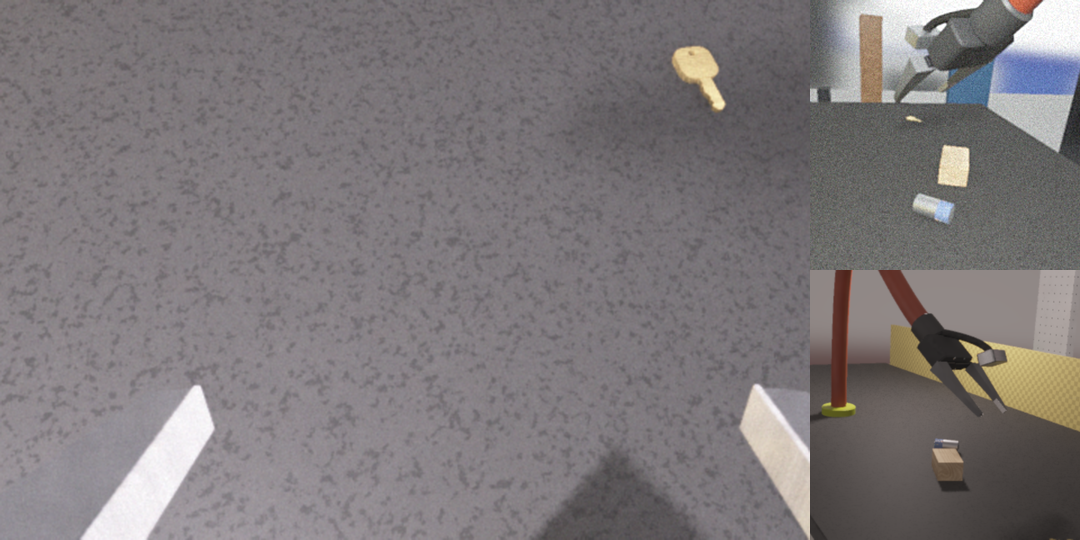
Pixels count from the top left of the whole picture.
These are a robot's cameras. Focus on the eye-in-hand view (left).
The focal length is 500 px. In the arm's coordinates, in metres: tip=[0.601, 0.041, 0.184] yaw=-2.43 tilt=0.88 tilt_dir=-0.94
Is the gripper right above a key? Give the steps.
Key: pixel (699, 72)
Going straight down, the gripper lands at: (444, 449)
Offset right in the image ≈ 0.140 m
Offset up in the image ≈ 0.200 m
Image right, in the arm's axes = (cos(yaw), sin(yaw)) = (cos(-2.43), sin(-2.43)) = (-0.757, -0.653)
Image up, in the arm's axes = (-sin(yaw), cos(yaw)) = (0.653, -0.757)
Move = offset right × image right + offset up × image up = 0.140 × (-0.757, -0.653) + 0.200 × (0.653, -0.757) = (0.025, -0.243) m
Goal = tip + move = (0.601, 0.041) + (0.025, -0.243) = (0.626, -0.202) m
Length of the move = √(0.025² + (-0.243)²) = 0.244 m
Lined up (within 0.02 m)? 0.244 ≥ 0.02, so no
